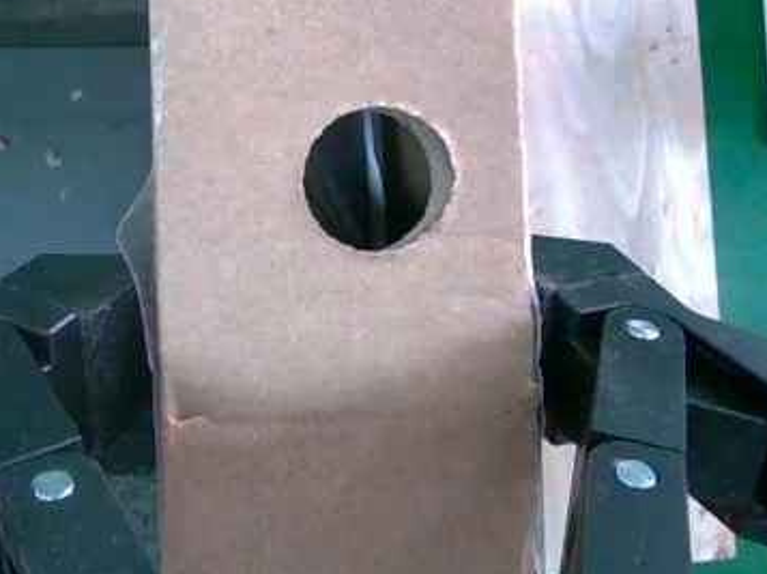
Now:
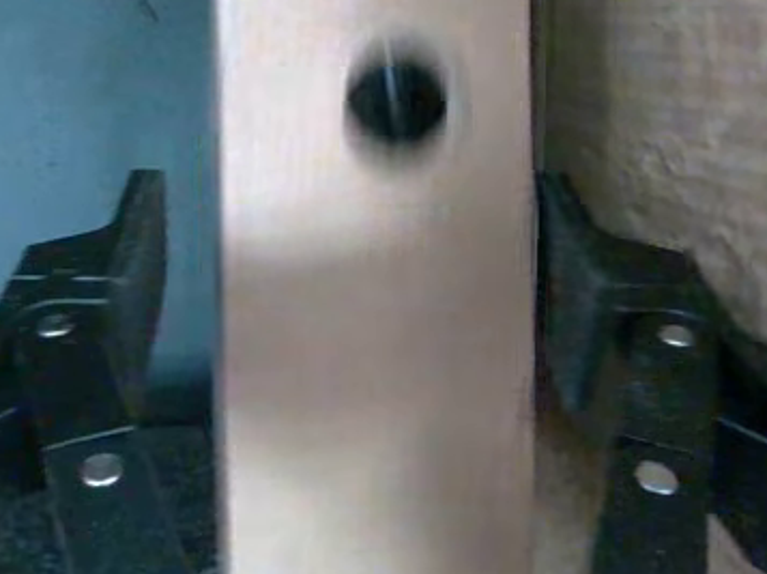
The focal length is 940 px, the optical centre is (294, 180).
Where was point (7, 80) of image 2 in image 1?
[95, 230]
